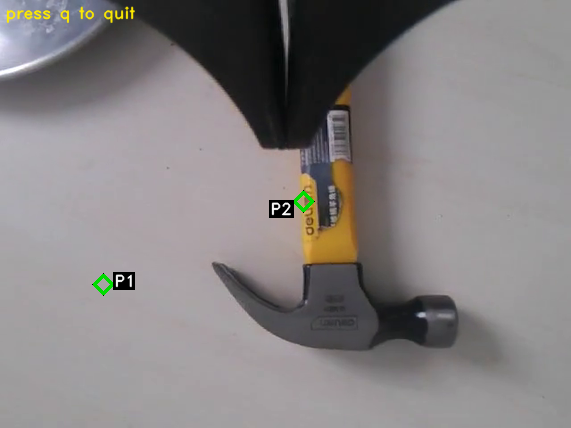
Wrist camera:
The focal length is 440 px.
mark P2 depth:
7.8 inches
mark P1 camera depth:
8.9 inches
